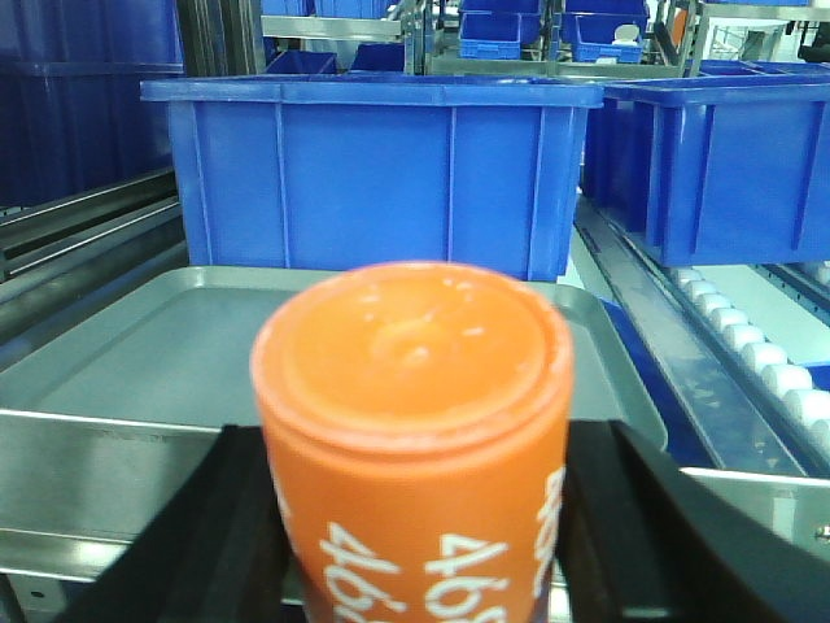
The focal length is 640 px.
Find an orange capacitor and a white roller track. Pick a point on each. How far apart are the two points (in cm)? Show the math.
Orange capacitor: at (414, 390), depth ≈ 8.0 cm
White roller track: at (765, 364), depth ≈ 44.7 cm
Gap across the image ≈ 24.6 cm
Depth gap = 44.7 - 8.0 = 36.7 cm
Distance = sqrt(gap across the image^2 + depth gap^2) = sqrt(24.6^2 + 36.7^2) = 44.2 cm
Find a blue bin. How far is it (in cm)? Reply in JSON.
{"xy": [378, 168], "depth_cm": 51.4}
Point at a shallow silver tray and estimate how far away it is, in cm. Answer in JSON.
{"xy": [143, 351], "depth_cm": 42.5}
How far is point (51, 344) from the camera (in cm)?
38.9
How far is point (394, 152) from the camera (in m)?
0.508
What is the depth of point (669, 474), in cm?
9.0
